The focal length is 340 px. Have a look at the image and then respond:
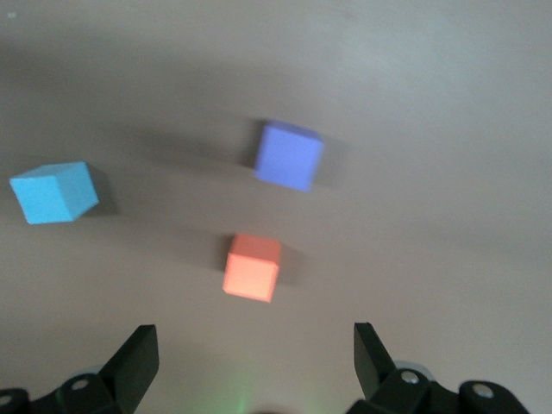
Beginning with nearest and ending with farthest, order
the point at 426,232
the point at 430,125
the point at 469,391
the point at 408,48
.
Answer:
the point at 469,391 → the point at 408,48 → the point at 430,125 → the point at 426,232

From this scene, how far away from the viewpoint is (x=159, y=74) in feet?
1.299

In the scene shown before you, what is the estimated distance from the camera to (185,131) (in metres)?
0.422

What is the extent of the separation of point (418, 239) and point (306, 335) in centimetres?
24.0

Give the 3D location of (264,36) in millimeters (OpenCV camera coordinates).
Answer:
(-16, -193, 373)

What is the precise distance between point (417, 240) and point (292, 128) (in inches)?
9.34

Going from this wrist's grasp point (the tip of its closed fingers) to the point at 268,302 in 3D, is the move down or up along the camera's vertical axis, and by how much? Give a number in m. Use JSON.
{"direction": "down", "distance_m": 0.088}

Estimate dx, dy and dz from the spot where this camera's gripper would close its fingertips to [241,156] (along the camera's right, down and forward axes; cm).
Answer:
(-3.6, -12.7, 26.8)

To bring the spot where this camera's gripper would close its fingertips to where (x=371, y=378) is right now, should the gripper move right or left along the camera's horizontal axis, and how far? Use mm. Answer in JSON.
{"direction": "right", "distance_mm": 45}

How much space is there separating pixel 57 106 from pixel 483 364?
750mm

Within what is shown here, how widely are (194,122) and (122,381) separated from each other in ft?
1.143

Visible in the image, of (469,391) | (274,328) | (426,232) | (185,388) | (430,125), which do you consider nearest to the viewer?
(469,391)

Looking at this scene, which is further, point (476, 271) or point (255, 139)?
point (476, 271)

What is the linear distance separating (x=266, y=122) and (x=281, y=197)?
0.103m

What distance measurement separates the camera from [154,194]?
18.16 inches

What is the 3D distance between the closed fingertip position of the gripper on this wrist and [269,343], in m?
0.433

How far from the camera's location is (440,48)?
369 millimetres

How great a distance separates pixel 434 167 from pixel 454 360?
34.8cm

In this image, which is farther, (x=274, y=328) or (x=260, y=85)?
(x=274, y=328)

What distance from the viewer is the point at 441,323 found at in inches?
20.68

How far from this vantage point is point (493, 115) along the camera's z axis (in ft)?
1.291

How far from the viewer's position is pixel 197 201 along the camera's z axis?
461mm

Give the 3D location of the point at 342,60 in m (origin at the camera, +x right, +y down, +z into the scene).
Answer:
(0.074, -0.168, 0.379)

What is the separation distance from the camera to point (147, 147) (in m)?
0.433

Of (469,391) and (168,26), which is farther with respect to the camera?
(168,26)

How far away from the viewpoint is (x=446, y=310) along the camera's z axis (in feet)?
1.690

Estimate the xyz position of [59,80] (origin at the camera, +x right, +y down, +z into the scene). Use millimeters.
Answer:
(-269, -157, 405)
